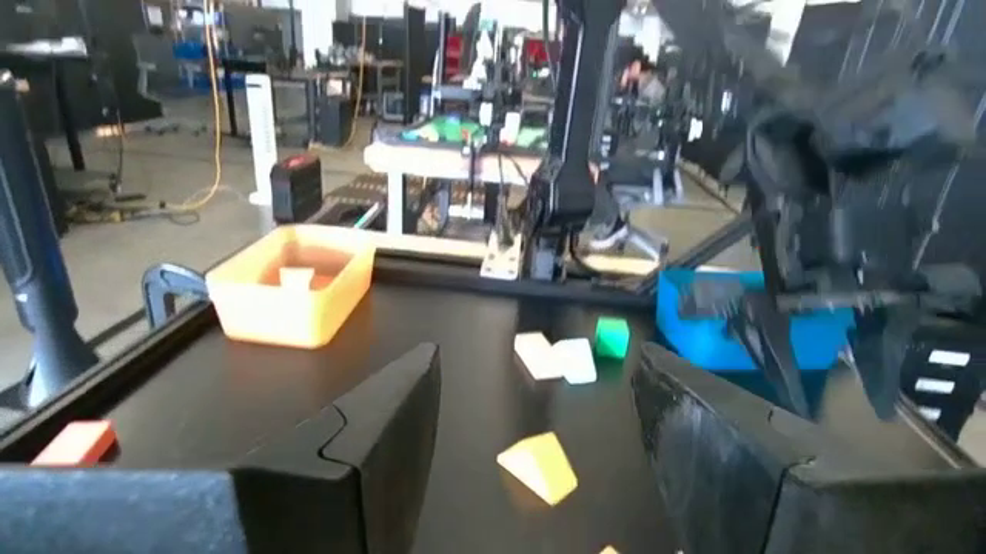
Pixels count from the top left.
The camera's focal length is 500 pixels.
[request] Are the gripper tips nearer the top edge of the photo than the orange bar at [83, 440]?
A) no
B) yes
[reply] B)
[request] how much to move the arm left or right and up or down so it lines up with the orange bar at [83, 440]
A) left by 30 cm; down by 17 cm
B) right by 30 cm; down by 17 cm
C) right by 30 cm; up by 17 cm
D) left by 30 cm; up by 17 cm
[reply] A)
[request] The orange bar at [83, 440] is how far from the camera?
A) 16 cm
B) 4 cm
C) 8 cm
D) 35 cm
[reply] D)
